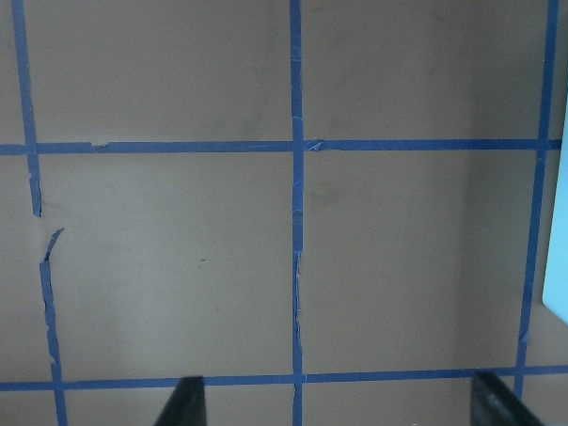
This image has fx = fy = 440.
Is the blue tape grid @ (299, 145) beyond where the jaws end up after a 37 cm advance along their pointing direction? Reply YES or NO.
NO

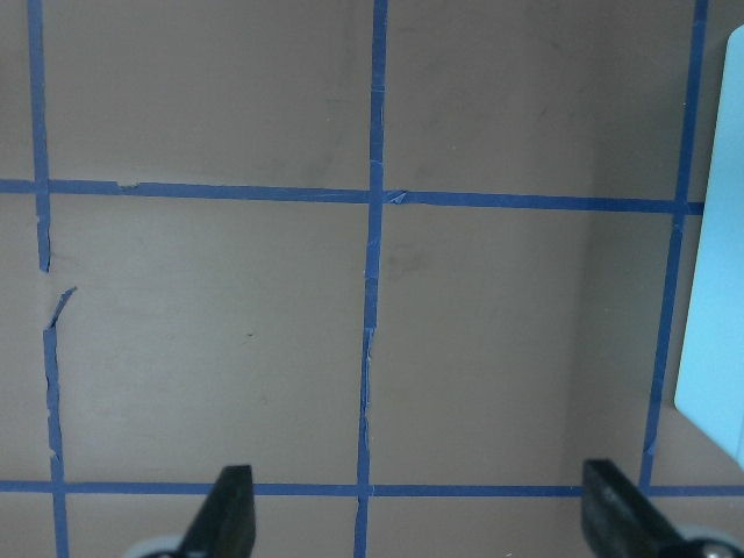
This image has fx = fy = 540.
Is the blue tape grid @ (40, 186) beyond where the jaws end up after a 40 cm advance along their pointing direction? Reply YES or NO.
NO

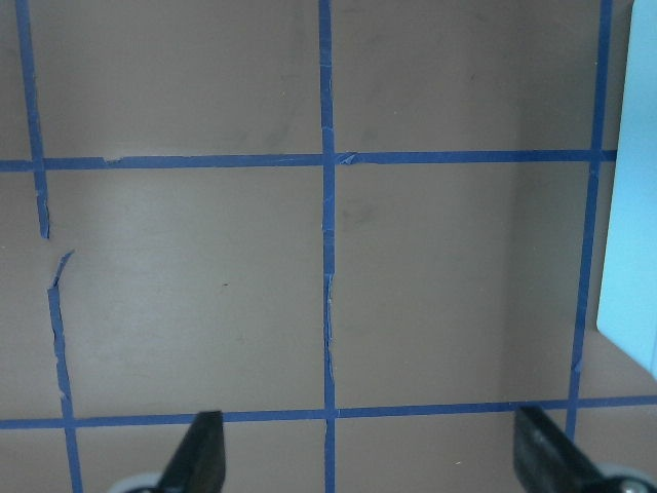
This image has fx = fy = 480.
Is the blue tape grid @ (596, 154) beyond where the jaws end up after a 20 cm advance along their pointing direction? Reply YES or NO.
YES

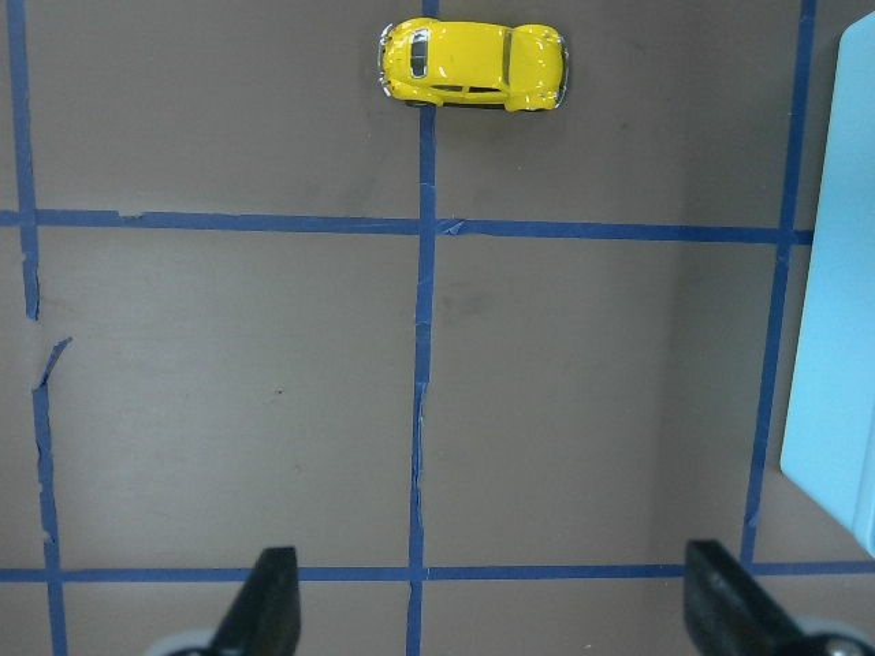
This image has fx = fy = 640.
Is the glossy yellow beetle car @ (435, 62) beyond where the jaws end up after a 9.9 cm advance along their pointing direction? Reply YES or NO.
YES

